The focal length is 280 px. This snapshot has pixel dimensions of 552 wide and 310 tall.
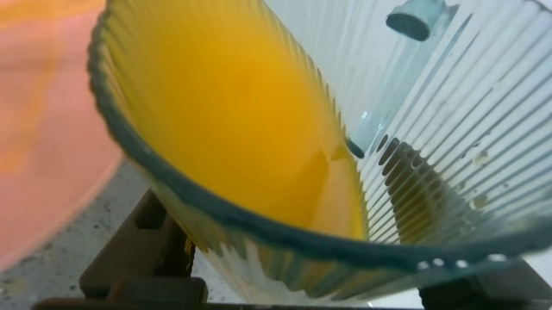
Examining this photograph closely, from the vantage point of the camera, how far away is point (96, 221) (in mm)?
150

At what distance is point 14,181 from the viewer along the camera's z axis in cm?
12.4

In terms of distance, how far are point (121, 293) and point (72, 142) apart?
12.0cm

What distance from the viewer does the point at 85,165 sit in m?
0.15

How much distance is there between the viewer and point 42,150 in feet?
0.44

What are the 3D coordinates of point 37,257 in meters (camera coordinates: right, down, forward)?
(-0.108, 0.045, 0.127)

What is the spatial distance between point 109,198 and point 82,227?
2.1cm

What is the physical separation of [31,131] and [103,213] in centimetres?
5.4

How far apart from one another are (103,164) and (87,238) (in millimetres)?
41

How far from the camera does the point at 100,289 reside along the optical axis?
62mm

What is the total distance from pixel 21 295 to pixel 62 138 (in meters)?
0.07

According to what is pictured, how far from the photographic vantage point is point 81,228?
0.14 metres

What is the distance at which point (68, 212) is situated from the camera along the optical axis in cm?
14.0

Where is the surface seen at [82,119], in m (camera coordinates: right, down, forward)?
(-0.104, -0.021, 0.151)

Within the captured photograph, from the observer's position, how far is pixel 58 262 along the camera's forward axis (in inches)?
5.24

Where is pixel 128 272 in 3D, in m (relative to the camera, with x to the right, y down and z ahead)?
(-0.034, 0.027, 0.065)

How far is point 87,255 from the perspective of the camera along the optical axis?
0.14m
